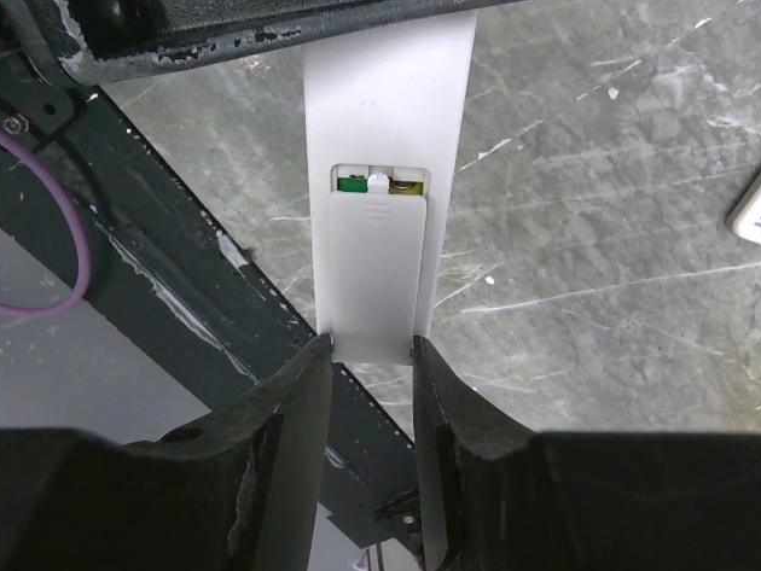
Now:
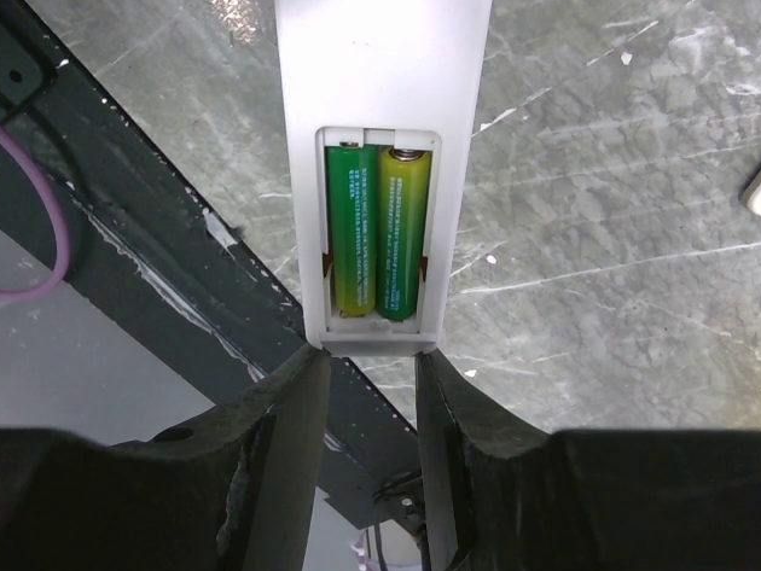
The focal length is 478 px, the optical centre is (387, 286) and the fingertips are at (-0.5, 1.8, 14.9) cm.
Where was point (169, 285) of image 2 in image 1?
[182, 303]
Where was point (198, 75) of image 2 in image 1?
[216, 108]
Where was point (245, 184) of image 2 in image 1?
[257, 208]
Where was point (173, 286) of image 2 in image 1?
[186, 304]
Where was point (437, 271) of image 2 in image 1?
[428, 283]
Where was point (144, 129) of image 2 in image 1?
[164, 157]
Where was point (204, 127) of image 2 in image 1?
[220, 155]
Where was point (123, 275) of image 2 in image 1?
[139, 294]
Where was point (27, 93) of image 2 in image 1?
[58, 124]
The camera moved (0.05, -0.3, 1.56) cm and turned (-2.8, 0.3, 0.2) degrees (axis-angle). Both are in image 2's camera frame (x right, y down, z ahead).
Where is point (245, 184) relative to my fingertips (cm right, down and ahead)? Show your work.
In image 1: (257, 208)
Lens distortion: small
Without the rotation = (257, 208) rotated by (2.8, -0.3, -0.2) degrees = (253, 184)
Shift in x = 253 - 245 = 8 px, too small to triangulate
Depth ≈ 29.8 cm
Right of the camera = (x - centre x) · depth / focal length = (245 - 387) · 29.8 / 478 = -8.9 cm
Down from the camera = (y - centre y) · depth / focal length = (184 - 286) · 29.8 / 478 = -6.4 cm
Offset = (right, down, depth) - fingertips = (-8.9, -6.4, 29.8) - (-0.5, 1.8, 14.9) = (-8.4, -8.2, 14.9) cm
If I closed now, would that point be between the fingertips? no
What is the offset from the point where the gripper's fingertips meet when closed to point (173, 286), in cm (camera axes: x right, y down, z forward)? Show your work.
In image 1: (186, 304)
Lens distortion: small
Without the rotation = (186, 304) rotated by (2.8, -0.3, -0.2) degrees = (183, 281)
Shift in x = 183 - 173 = 10 px
Pixels from centre = 183 - 387 = -204 px
Depth = (focal length · move right - pixels from centre · move ahead) / shift = (478 · 0.05 - (-204) · 1.56) / 10 = (23.9 - (-318.24)) / 10 = 342.14 / 10 = 34.2 cm
Right of the camera = (x - centre x) · depth / focal length = (173 - 387) · 34.2 / 478 = -15.3 cm
Down from the camera = (y - centre y) · depth / focal length = (286 - 286) · 34.2 / 478 = 0.0 cm
Offset = (right, down, depth) - fingertips = (-15.3, 0.0, 34.2) - (-0.5, 1.8, 14.9) = (-14.8, -1.8, 19.3) cm
If I closed now, would that point be between the fingertips? no
